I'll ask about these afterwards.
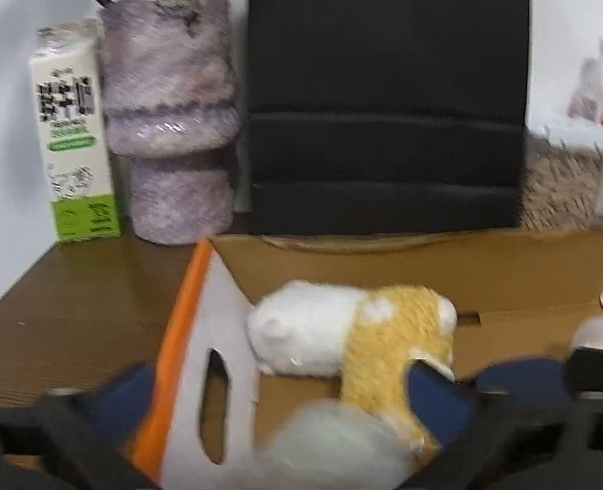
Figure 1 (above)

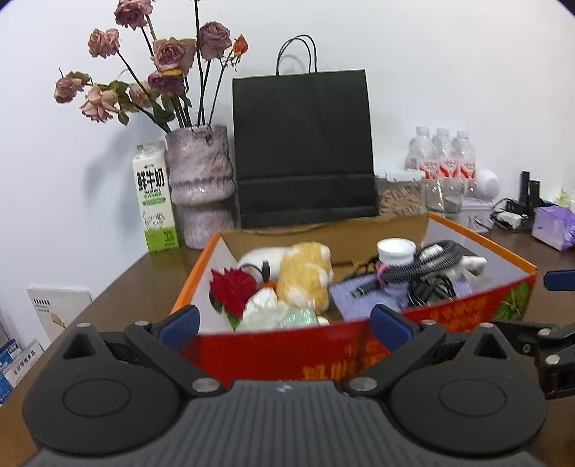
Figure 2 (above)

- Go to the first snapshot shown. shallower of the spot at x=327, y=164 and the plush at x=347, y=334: The plush at x=347, y=334
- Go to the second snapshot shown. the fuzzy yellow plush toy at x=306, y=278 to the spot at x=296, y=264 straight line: 0.027m
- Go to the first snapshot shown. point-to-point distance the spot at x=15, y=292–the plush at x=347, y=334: 0.314m
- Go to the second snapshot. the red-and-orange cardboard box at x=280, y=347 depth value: 0.159m
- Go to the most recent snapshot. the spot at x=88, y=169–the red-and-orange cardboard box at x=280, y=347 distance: 0.741m
